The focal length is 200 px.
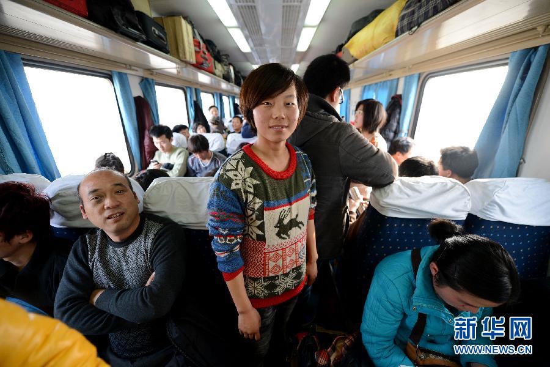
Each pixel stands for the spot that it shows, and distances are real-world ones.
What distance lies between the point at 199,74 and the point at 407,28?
446cm

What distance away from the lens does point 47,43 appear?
2236 millimetres

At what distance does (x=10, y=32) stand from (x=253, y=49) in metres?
4.67

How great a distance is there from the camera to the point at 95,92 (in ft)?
11.7

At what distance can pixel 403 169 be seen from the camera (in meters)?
1.97

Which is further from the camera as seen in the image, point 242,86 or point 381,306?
point 381,306

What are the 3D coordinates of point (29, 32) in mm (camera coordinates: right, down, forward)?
(-2225, -1368, 1852)

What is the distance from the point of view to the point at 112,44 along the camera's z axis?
92.3 inches

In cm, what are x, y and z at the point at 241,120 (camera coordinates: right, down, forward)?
(-112, -212, 686)

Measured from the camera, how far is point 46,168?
2.31 meters

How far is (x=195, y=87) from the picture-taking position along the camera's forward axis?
732 centimetres

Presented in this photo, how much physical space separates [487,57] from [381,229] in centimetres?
285

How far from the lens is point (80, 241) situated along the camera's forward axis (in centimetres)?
123

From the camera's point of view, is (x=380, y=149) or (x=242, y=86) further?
(x=380, y=149)

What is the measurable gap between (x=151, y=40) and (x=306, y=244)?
3.46m

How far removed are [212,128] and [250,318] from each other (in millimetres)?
6986

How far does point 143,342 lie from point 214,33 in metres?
5.82

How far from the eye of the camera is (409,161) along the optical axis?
1981mm

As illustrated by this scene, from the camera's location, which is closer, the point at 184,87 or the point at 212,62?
the point at 212,62

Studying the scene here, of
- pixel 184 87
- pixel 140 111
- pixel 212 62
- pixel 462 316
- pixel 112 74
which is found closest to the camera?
pixel 462 316

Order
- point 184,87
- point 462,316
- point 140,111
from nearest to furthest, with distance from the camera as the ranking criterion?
point 462,316
point 140,111
point 184,87

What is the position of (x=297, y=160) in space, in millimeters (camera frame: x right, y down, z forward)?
(127, -127, 1132)

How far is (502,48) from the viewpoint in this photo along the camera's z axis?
2148 millimetres
